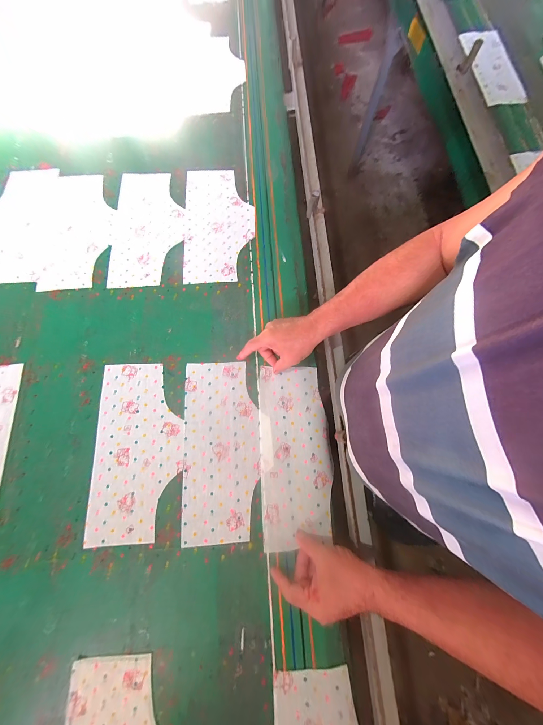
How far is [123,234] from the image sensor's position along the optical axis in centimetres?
59.2

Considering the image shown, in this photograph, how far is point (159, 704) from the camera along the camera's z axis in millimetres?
374

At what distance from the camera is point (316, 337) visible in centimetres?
42.2

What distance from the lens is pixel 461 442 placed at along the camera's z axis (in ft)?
0.72

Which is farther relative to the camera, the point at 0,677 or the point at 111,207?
the point at 111,207

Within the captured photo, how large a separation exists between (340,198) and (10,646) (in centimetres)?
225.3

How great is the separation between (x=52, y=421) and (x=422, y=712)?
6.004 feet

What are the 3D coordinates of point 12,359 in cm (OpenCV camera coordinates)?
(-54.7, -0.6, 51.6)

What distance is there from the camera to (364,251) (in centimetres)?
160.6

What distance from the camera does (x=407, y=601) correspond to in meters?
0.31

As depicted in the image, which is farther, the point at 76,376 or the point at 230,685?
the point at 76,376

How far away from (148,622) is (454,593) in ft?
1.52

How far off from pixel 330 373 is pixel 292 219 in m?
0.40

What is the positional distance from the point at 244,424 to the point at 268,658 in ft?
1.18

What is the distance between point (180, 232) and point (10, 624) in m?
0.80

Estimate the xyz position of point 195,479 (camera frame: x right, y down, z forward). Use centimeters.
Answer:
(-14.2, 21.8, 45.5)

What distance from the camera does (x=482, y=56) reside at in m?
0.81

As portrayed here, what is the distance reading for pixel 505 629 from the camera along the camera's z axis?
277 mm

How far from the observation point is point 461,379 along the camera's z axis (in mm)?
223

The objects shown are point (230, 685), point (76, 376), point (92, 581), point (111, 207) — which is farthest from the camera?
point (111, 207)

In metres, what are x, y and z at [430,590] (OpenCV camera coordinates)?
(0.210, 0.300, 0.322)

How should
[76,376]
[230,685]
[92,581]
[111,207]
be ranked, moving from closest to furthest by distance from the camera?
[230,685], [92,581], [76,376], [111,207]
